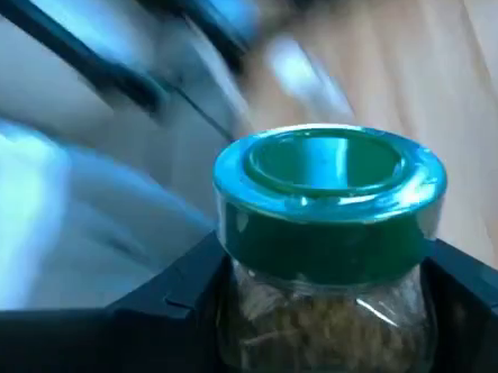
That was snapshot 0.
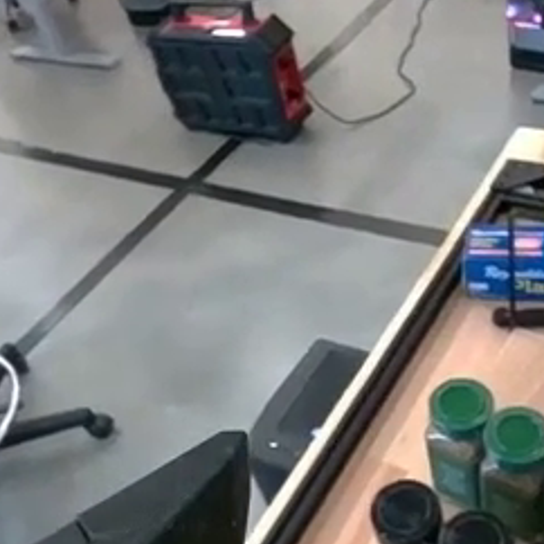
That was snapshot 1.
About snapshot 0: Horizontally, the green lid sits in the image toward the right.
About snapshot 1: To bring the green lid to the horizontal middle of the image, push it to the left.
